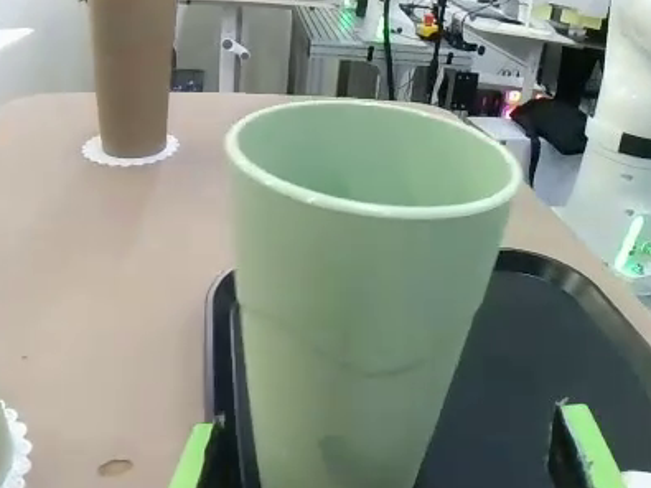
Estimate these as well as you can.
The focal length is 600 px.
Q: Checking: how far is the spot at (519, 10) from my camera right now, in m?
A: 2.031
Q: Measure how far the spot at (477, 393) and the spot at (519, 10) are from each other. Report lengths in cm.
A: 206.7
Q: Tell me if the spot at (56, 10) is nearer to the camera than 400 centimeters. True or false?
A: True.
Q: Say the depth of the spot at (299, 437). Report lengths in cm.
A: 19.2
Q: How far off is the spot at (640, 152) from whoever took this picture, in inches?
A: 24.6
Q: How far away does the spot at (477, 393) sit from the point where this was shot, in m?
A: 0.309
